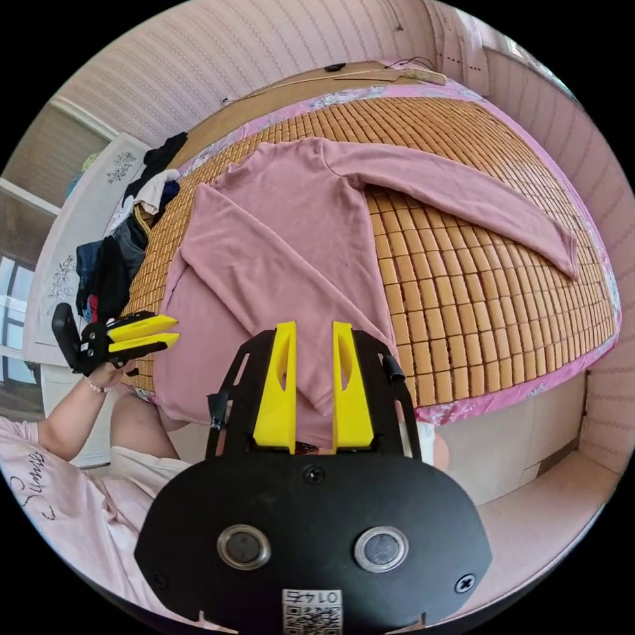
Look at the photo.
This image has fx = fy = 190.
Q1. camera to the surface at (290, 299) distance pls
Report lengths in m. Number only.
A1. 0.257

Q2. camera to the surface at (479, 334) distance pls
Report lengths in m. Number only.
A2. 0.190

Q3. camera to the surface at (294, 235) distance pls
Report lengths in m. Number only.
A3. 0.283

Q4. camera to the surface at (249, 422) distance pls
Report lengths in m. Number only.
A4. 0.061

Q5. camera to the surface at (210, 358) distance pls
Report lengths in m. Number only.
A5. 0.282

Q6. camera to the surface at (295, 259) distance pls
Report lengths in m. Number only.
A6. 0.265

